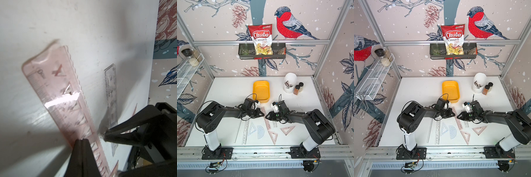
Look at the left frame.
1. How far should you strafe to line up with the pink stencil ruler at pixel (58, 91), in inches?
Best guess: 0.7 in left.
